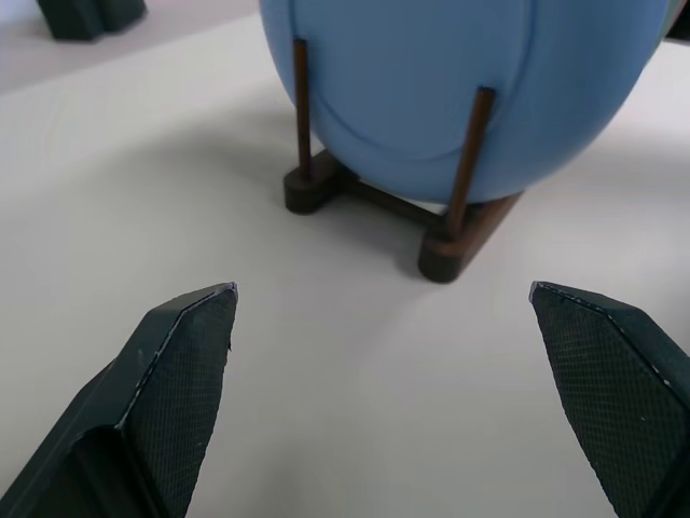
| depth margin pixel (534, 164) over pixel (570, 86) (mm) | 29 |
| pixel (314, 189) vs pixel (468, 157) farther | pixel (314, 189) |
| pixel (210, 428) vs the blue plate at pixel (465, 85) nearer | pixel (210, 428) |
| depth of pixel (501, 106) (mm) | 165 |
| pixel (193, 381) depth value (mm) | 75 |
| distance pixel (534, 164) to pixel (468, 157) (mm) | 31 |
